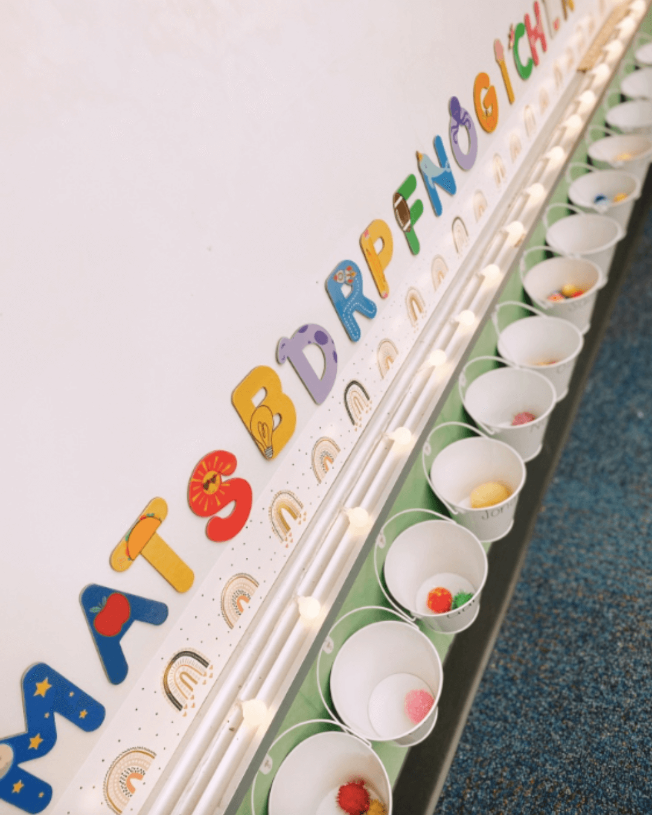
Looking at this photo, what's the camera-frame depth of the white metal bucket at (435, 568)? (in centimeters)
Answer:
85.2 cm
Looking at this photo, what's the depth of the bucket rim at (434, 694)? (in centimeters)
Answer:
76.6 cm
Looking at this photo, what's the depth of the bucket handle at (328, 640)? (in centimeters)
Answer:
75.5 cm
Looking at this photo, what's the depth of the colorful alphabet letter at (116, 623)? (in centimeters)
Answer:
60.8 cm
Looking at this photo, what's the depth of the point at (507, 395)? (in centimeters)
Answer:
97.5 cm
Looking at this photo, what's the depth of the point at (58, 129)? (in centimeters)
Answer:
54.4 cm
